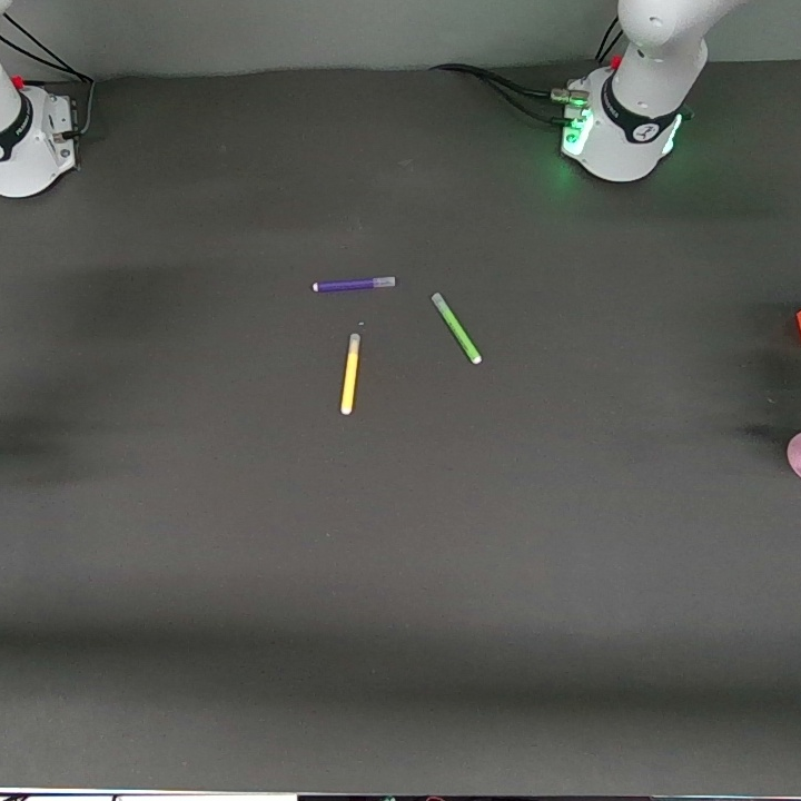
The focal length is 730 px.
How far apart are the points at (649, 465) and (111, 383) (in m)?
0.815
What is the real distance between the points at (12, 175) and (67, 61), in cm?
26.6
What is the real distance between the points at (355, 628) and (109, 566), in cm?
35.8
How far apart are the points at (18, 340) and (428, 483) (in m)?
0.687
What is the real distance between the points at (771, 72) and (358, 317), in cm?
88.2
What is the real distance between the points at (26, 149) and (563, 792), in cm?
123.4
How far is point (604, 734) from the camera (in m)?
0.935
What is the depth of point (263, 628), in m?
1.001
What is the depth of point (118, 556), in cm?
104.1
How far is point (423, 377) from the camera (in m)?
1.118
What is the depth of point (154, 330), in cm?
116.7
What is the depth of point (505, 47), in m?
1.309
